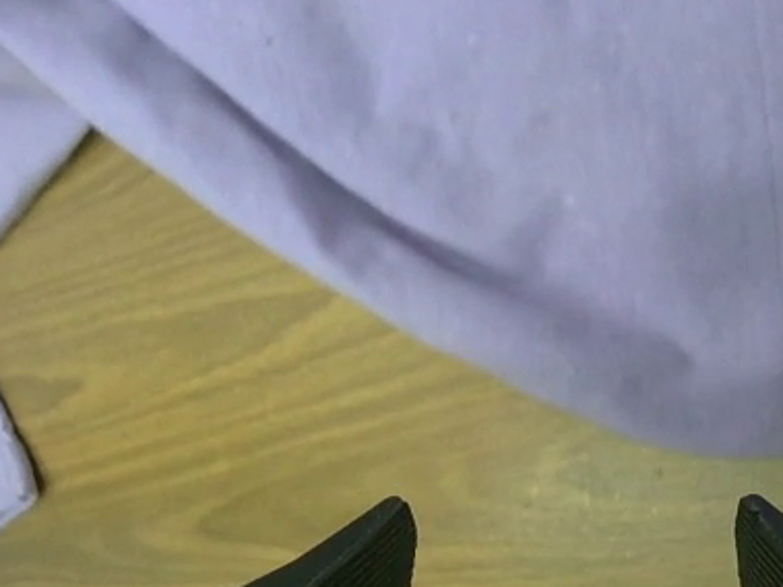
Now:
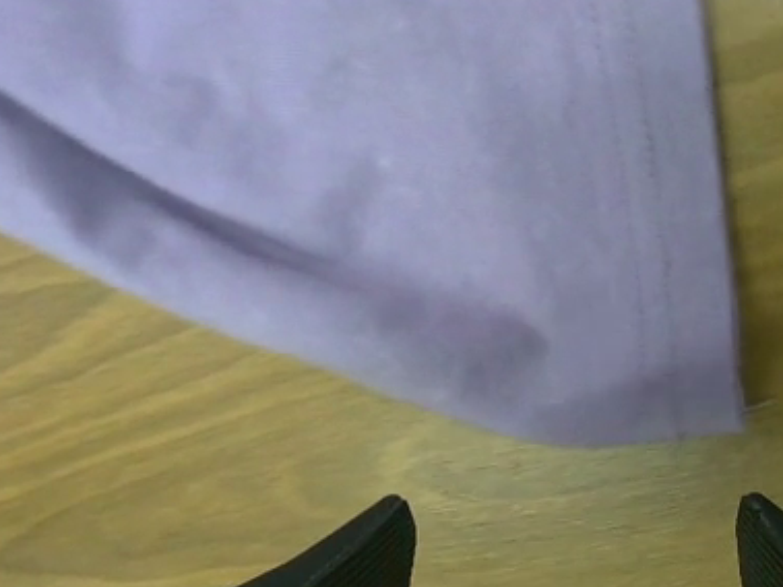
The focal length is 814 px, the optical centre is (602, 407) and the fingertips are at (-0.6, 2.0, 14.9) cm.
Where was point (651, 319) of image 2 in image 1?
out of view
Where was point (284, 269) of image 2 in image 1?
[479, 286]
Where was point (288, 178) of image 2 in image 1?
[489, 210]
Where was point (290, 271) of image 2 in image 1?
[484, 287]
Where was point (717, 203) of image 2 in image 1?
out of view
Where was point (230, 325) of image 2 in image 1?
[427, 331]
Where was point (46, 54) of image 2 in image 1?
[315, 107]
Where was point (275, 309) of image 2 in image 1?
[470, 318]
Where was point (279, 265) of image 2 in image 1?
[476, 282]
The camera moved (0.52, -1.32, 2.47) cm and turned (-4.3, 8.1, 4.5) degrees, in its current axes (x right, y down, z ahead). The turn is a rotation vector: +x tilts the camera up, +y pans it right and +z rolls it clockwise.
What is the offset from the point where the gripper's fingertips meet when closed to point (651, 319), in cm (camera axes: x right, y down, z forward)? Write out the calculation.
In image 1: out of view, so can't triangulate
Estimated depth ≈ 17.1 cm
Right of the camera = (x − centre x) × depth / focal length = (651 − 602) × 17.1 / 814 = 1.0 cm
Down from the camera = (y − centre y) × depth / focal length = (319 − 407) × 17.1 / 814 = -1.8 cm
Offset = (right, down, depth) − fingertips = (1.0, -1.8, 17.1) − (-0.6, 2.0, 14.9) = (1.6, -3.8, 2.2) cm
Would closing now pinch that exact spot? no
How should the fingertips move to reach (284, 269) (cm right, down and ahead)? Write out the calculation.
In image 1: (479, 286)
Lens distortion: small
Without the rotation = (479, 286) rotated by (4.3, -8.1, -4.5) degrees = (343, 233)
Shift in x = 343 − 284 = 59 px
Pixels from centre = 343 − 602 = -259 px
Depth = (focal length × move right − pixels from centre × move ahead) / shift = (814 × 0.52 − (-259) × 2.47) / 59 = (423.28 − (-639.73)) / 59 = 1063.01 / 59 = 18.0 cm
Right of the camera = (x − centre x) × depth / focal length = (284 − 602) × 18.0 / 814 = -7.0 cm
Down from the camera = (y − centre y) × depth / focal length = (269 − 407) × 18.0 / 814 = -3.1 cm
Offset = (right, down, depth) − fingertips = (-7.0, -3.1, 18.0) − (-0.6, 2.0, 14.9) = (-6.4, -5.1, 3.1) cm
Would closing now pinch that exact spot? no
